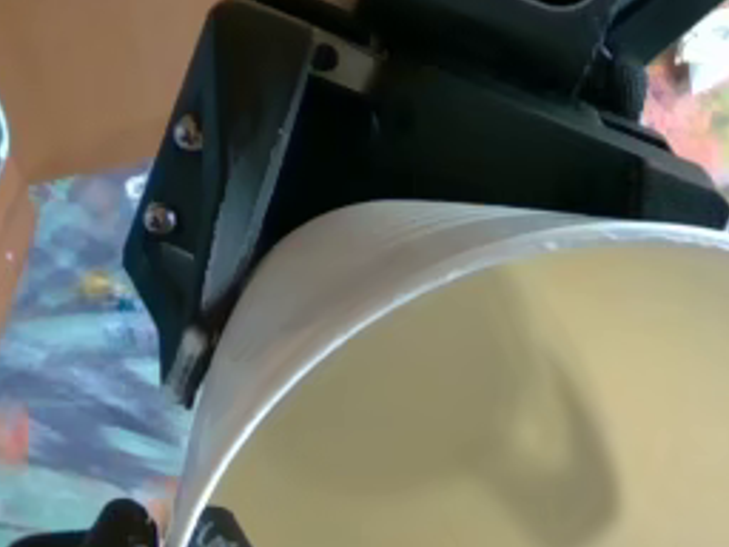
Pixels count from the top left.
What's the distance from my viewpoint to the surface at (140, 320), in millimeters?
1167 mm

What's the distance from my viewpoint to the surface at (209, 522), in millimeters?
85 mm

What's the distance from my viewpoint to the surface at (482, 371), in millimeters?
141 mm

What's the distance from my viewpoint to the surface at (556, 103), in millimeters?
197 mm

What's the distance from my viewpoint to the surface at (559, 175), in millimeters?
188 mm

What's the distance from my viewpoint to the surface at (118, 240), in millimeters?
1107 mm

